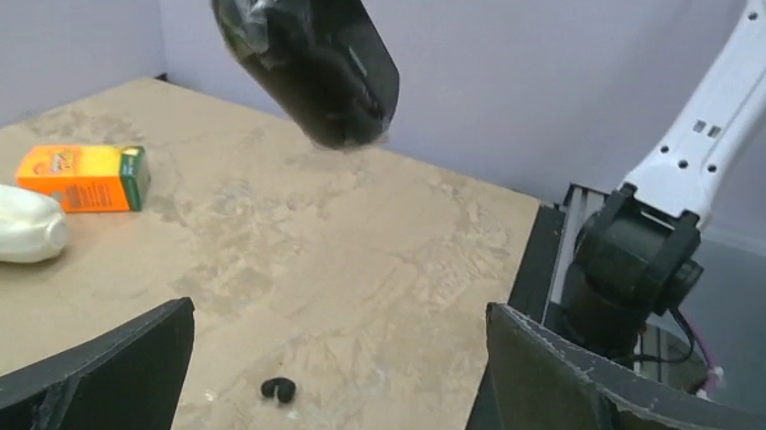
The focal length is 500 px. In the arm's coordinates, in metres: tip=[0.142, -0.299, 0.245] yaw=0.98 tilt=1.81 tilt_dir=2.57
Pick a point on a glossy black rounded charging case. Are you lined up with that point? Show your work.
Glossy black rounded charging case: at (319, 49)
Where the gripper would land if lowered straight down: below the picture
Error right in the picture: about -0.008 m
Error up in the picture: about 0.002 m
Picture right, in the arm's axes = (cos(yaw), sin(yaw)) = (cos(0.98), sin(0.98)) = (0.557, 0.830)
Picture up, in the arm's axes = (-sin(yaw), cos(yaw)) = (-0.830, 0.557)
Move = error right * picture right + error up * picture up = -0.008 * (0.557, 0.830) + 0.002 * (-0.830, 0.557) = (-0.006, -0.006) m
Goal = tip + move = (0.142, -0.299) + (-0.006, -0.006) = (0.136, -0.305) m
Distance to move = sqrt((-0.006)^2 + (-0.006)^2) = 0.008 m
Lined up (within 0.02 m)? 0.008 < 0.02, so yes
